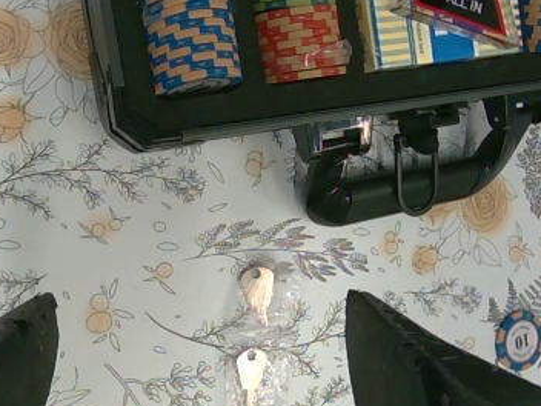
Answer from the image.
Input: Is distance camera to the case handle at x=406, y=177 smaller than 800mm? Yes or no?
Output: yes
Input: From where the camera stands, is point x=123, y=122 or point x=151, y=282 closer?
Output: point x=123, y=122
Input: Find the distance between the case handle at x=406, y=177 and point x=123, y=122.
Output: 168mm
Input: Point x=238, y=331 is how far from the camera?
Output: 326mm
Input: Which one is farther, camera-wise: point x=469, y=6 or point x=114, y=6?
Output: point x=469, y=6
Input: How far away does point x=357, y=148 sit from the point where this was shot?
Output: 303mm
